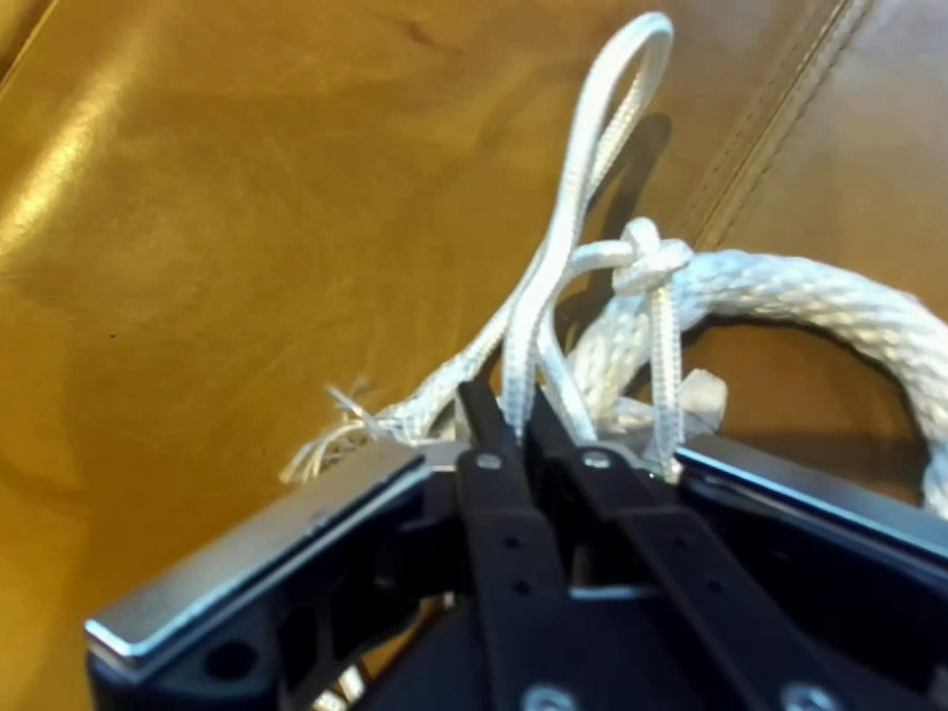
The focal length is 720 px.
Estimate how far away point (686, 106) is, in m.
0.231
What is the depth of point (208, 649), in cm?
8.6
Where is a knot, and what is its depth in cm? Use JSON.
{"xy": [663, 255], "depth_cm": 18.5}
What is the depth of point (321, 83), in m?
0.239
